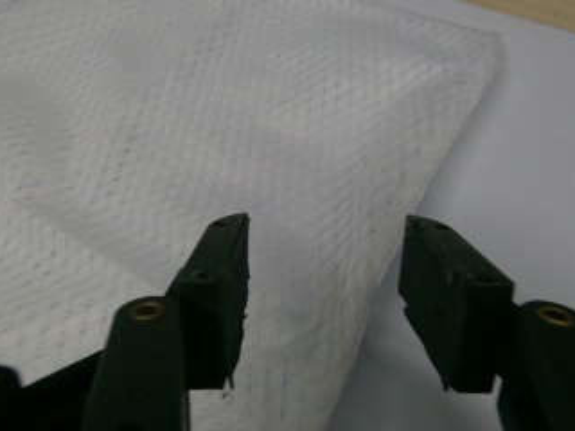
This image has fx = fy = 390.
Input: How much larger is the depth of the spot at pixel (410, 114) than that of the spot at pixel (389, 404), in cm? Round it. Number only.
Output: 5
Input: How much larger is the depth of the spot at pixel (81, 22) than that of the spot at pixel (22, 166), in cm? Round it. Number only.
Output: 5
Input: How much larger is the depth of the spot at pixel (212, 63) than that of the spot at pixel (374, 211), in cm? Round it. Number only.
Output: 6
